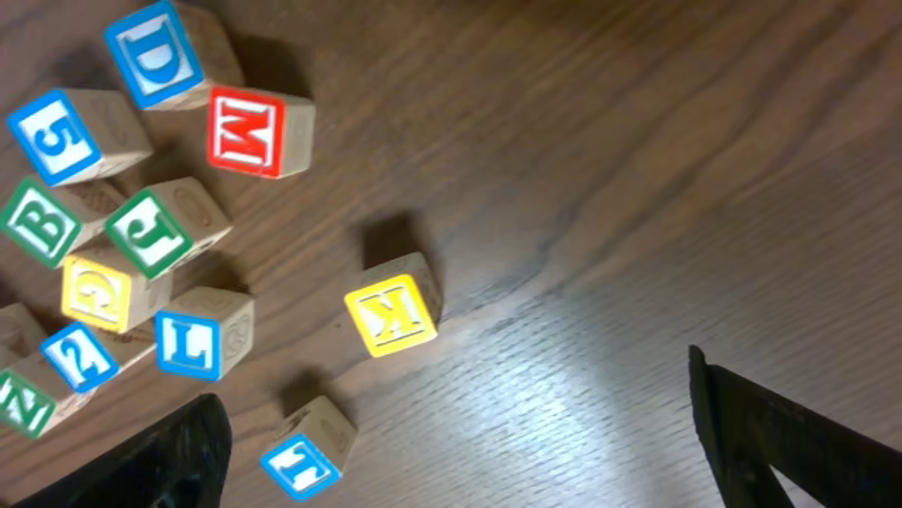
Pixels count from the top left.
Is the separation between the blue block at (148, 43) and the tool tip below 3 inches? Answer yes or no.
No
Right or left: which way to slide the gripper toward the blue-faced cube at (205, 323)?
Left
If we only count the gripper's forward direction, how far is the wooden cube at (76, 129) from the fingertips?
4.3 inches
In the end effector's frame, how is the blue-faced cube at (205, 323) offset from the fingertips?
Left: 4.1 inches, down: 1.5 inches and forward: 3.7 inches
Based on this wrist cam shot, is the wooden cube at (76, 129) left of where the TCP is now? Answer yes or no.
Yes
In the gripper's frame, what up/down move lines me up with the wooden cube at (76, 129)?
Up: 1.6 inches
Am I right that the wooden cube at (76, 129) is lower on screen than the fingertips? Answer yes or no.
No
